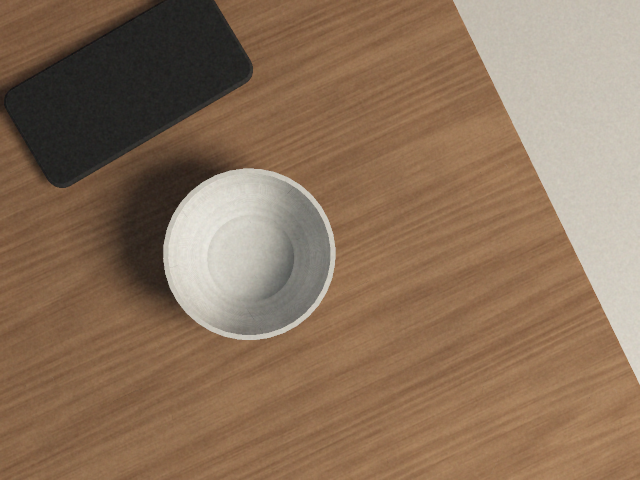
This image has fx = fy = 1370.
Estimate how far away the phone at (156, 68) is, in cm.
86.6
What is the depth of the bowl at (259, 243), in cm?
83.0
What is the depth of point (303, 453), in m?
0.860
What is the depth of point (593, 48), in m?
1.853
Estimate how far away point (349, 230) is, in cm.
87.2
